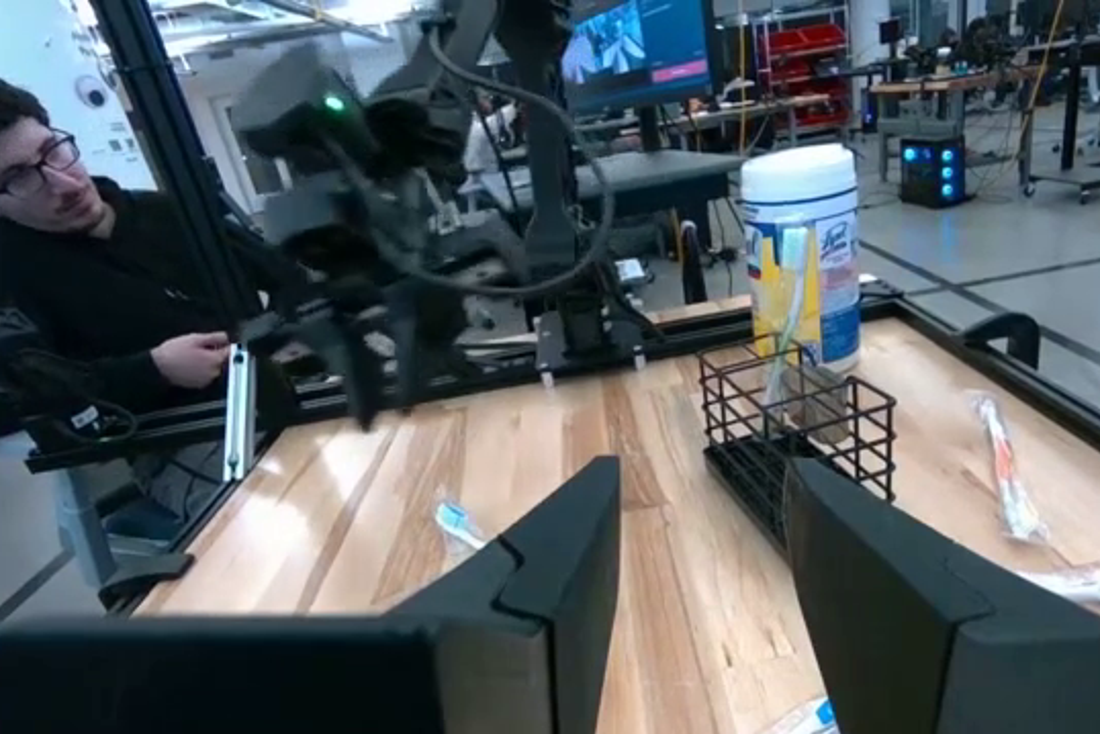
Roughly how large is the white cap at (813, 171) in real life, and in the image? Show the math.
True size ~ 10.4 cm
Edge pixels: (743, 182), (856, 166)
Size in the image = sqrt((856 - 743)**2 + (182 - 166)**2) = 114 px
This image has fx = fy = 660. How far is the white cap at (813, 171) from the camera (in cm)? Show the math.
Depth = focal length * true size / size in the image = 660 * 10.4 / 114 = 60.2 cm
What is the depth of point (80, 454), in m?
0.74
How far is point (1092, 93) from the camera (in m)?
4.78
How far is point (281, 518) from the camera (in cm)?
57.0
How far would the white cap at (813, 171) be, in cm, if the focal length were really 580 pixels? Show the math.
Depth = focal length * true size / size in the image = 580 * 10.4 / 114 = 52.9 cm
